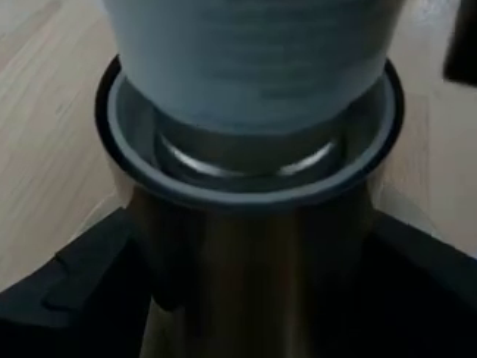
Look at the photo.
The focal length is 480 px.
The Euclidean distance from the gripper fingertips to the socket seen at [248, 234] is 2 inches.
